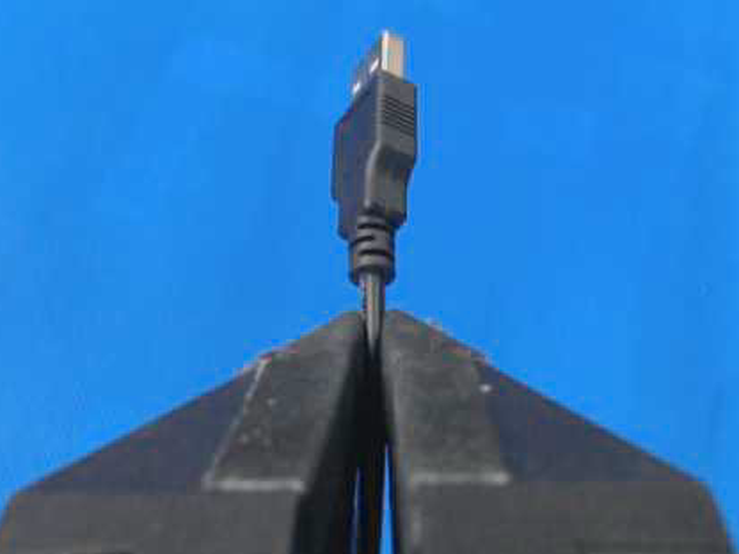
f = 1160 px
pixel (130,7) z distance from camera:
35.2 cm.
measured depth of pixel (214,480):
9.7 cm.
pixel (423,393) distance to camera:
11.2 cm.
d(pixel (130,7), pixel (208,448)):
27.2 cm.
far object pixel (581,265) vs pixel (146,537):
Pixel (581,265).
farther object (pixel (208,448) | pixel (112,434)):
Pixel (112,434).
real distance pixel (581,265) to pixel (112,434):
13.0 cm.
